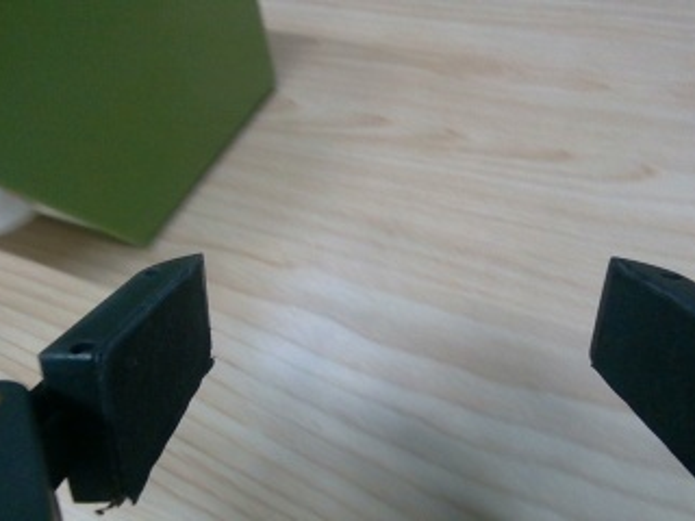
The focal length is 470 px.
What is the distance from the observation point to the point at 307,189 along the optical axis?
0.20 metres

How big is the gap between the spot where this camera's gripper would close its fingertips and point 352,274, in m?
0.06

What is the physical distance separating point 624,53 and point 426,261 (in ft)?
0.58

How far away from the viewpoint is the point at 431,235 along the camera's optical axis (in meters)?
0.18

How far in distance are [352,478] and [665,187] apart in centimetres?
16.3

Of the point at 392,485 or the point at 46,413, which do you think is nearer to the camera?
the point at 46,413

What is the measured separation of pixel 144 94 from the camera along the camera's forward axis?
0.17m

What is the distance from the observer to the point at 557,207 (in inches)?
7.23

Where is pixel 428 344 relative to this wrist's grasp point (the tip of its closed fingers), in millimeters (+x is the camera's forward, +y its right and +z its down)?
(41, 16, 21)

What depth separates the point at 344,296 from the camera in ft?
0.55

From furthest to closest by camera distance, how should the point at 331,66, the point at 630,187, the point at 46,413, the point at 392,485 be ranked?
the point at 331,66
the point at 630,187
the point at 392,485
the point at 46,413

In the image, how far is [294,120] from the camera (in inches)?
9.27

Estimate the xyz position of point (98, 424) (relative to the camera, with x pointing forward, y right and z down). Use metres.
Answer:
(0.061, -0.032, 0.021)

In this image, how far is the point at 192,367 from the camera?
8.3cm

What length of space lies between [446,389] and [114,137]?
13.7cm

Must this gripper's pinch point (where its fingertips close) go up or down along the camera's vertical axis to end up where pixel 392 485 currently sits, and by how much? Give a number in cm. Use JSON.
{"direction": "down", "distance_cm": 5.5}

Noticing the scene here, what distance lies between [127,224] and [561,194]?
16.8cm

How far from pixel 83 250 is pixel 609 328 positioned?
19.0 cm

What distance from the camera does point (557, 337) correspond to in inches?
5.89

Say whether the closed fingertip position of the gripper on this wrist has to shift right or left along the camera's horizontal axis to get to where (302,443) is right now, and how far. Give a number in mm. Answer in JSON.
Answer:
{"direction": "left", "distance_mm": 23}

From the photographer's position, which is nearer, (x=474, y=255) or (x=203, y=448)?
(x=203, y=448)

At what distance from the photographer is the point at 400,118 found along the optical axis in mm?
228

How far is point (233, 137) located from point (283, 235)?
0.07 metres

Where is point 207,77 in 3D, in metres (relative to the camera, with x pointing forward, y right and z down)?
(0.198, -0.059, -0.077)

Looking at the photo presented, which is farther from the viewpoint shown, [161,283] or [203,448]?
[203,448]

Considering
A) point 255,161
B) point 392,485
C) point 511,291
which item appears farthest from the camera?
point 255,161

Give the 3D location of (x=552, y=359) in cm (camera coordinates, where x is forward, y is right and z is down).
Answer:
(14.5, 6.4, 3.1)
